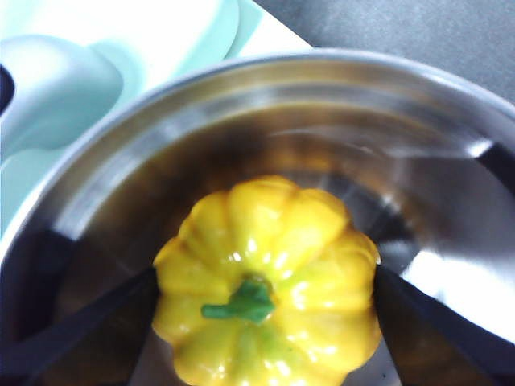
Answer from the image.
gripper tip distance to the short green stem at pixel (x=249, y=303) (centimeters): 2.6
